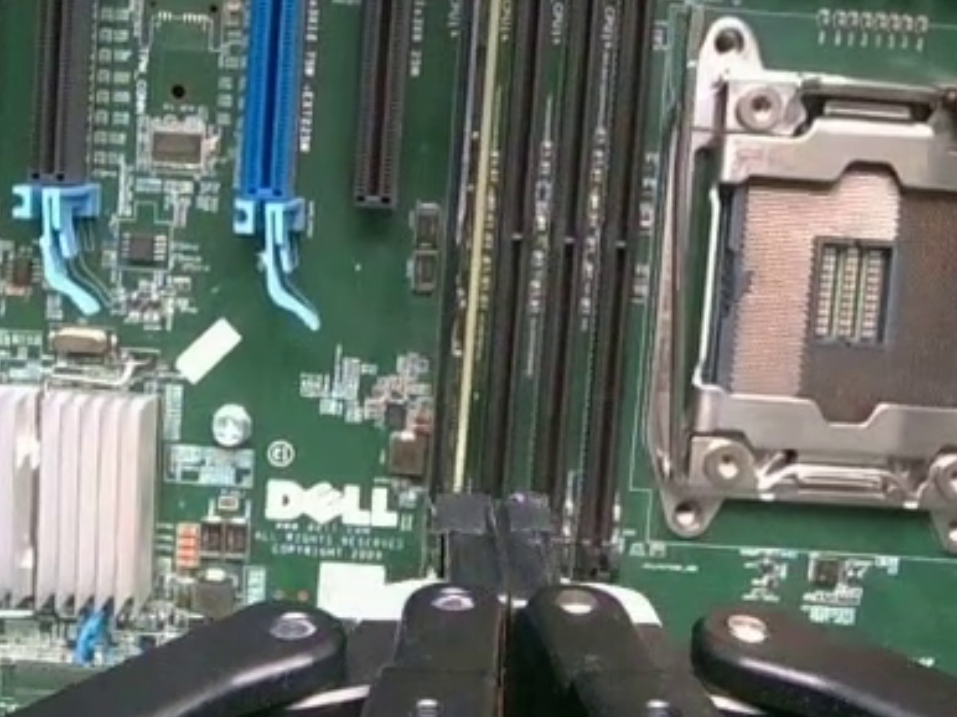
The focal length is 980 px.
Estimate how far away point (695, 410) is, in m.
0.19
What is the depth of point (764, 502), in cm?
19.9
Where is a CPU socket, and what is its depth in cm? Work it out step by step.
Position in the image: (854, 234)
Edge pixels: (834, 502), (862, 84)
Apparent span = √((862 - 834)² + (502 - 84)²) = 419 px
Physical span ≈ 8.3 cm
Depth = focal length · physical span / apparent span = 980 · 8.3 / 419 = 19.4 cm
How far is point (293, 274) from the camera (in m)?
0.20
